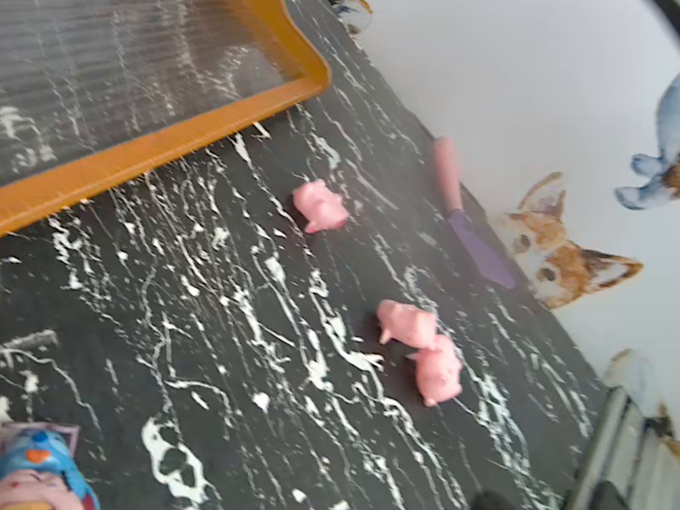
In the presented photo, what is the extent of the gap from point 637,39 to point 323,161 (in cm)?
41.3

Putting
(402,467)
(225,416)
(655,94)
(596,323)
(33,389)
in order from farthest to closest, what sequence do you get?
(596,323)
(655,94)
(402,467)
(225,416)
(33,389)

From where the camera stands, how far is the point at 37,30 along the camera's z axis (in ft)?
1.060

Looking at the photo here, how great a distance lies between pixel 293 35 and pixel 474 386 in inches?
14.09

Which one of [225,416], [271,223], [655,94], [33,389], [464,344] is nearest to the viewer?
[33,389]

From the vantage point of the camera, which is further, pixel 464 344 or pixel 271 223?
pixel 464 344

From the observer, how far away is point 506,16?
733 mm

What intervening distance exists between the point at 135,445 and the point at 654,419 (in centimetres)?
68.6

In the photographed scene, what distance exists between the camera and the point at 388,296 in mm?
475

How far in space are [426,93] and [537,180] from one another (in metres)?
0.190

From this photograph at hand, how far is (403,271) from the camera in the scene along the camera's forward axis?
20.30 inches

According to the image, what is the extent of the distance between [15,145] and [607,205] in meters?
0.671

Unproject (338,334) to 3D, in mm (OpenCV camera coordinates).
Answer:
(-5, 54, 399)

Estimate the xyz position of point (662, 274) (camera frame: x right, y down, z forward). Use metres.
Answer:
(0.363, 0.018, 0.704)

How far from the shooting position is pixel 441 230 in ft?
2.052

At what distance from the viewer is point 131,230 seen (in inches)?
12.02

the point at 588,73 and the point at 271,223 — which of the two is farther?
the point at 588,73

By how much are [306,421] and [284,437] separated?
0.023 metres

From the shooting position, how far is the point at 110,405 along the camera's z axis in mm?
244

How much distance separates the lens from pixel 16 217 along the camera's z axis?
0.231 m

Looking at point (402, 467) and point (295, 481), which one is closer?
point (295, 481)

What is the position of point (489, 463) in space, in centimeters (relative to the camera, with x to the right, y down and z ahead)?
(11.0, 15.1, 45.4)

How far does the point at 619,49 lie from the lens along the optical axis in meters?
0.684
